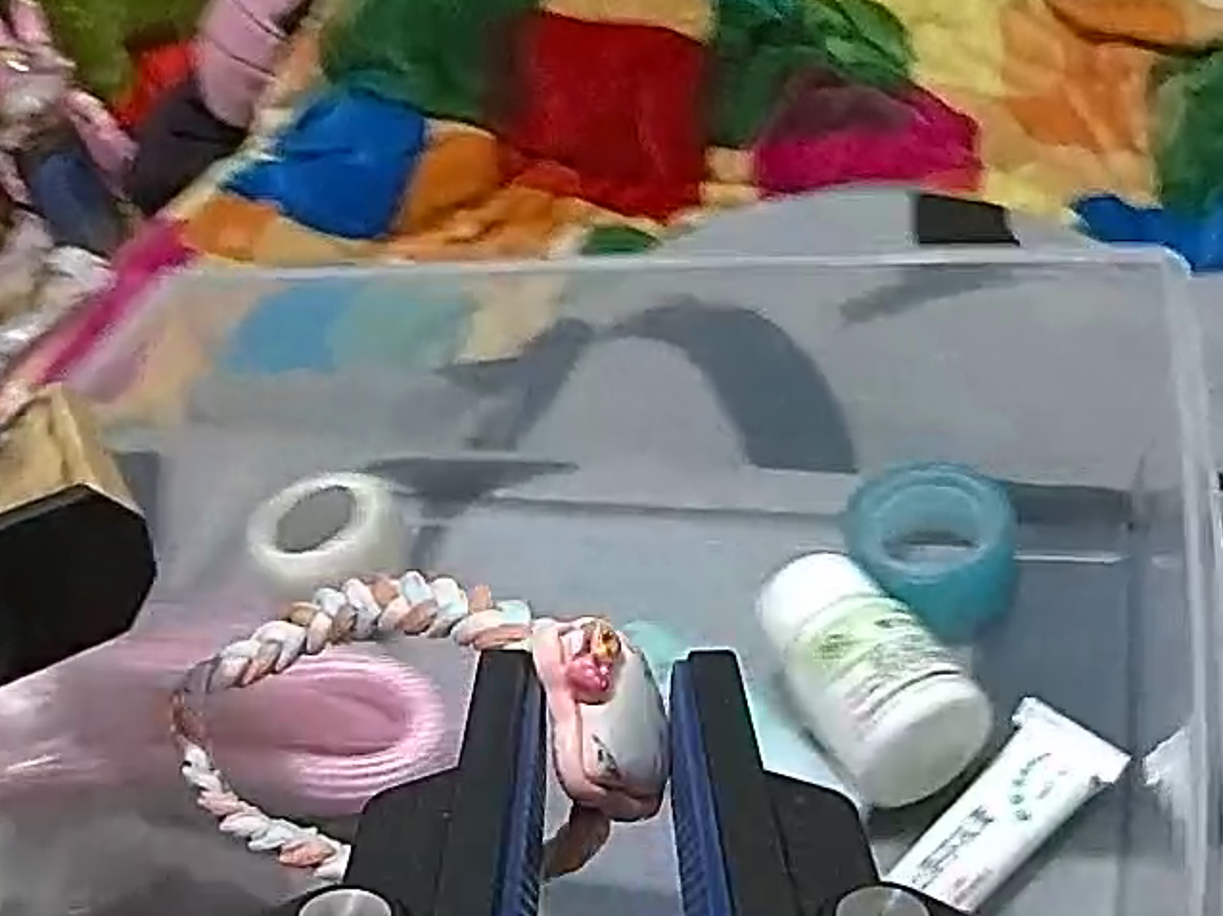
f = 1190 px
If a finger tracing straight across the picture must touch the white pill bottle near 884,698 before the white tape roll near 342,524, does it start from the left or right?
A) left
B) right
B)

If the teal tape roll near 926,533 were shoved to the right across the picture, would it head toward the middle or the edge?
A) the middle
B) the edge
B)

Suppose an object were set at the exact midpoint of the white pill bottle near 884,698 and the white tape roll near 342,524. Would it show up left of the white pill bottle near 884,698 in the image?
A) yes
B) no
A)

